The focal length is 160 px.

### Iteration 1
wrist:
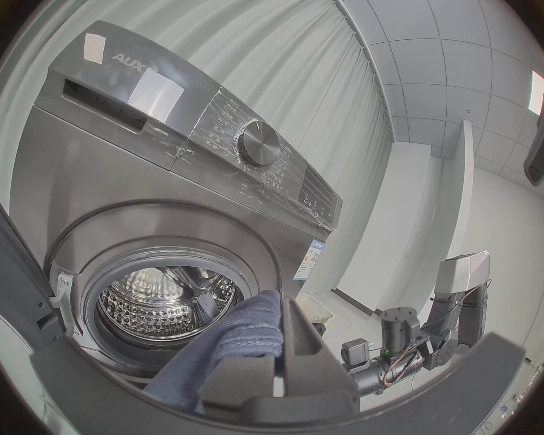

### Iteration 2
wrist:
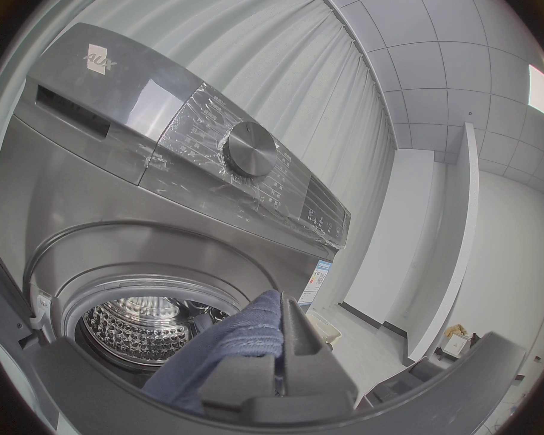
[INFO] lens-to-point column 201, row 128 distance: 12.5 centimeters.
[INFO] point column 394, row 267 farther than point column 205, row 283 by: 156.1 centimeters.
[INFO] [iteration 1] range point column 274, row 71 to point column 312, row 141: 51.5 centimeters.
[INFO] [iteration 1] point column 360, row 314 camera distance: 168.0 centimeters.
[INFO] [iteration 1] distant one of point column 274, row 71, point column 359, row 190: Point column 359, row 190.
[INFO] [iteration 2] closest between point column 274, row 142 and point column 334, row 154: Point column 274, row 142.
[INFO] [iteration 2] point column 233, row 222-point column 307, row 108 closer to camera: Point column 233, row 222.
